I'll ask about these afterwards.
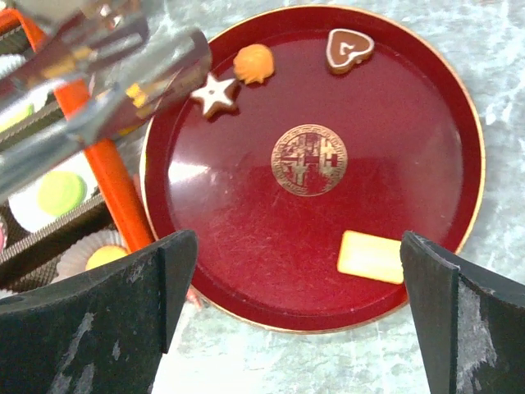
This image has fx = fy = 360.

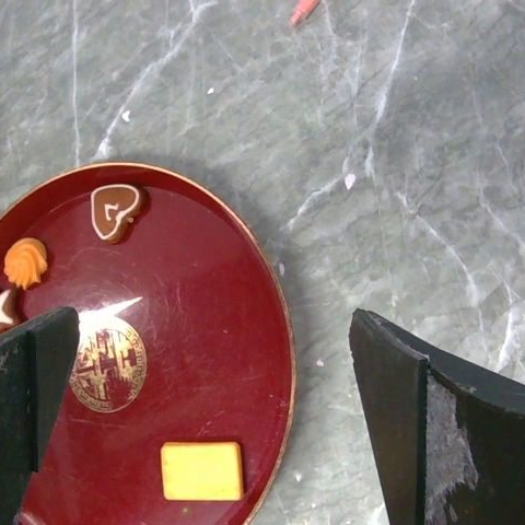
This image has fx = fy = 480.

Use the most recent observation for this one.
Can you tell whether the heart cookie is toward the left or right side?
left

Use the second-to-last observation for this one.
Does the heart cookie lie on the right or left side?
right

